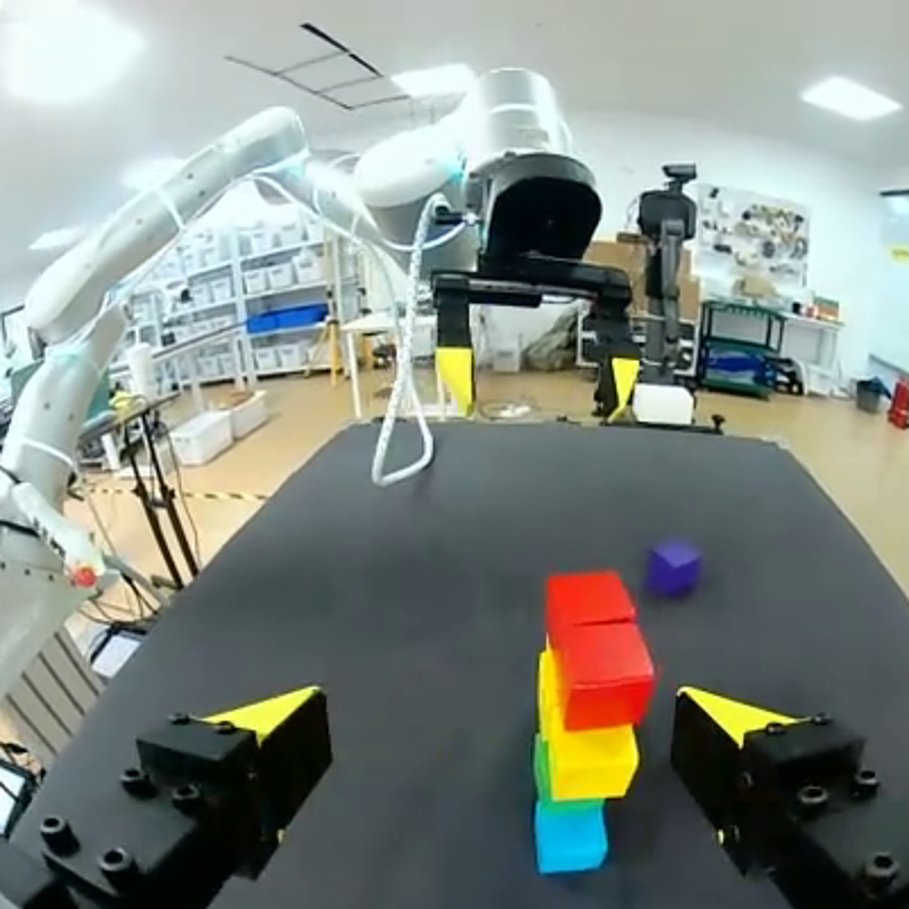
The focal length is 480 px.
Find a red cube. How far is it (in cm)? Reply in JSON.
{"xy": [606, 669], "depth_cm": 16.0}
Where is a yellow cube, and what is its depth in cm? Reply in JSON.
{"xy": [590, 760], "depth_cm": 15.9}
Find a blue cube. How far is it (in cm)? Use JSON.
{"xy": [572, 839], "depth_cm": 18.1}
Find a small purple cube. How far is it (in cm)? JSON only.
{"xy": [672, 561], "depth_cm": 36.2}
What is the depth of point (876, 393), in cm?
342.7
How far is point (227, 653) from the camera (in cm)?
30.6
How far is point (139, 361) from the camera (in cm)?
102.0
